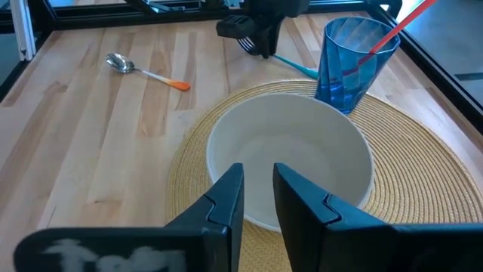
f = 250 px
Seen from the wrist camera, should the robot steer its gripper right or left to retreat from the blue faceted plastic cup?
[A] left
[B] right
[A]
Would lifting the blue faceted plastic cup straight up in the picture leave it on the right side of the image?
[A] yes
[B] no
[A]
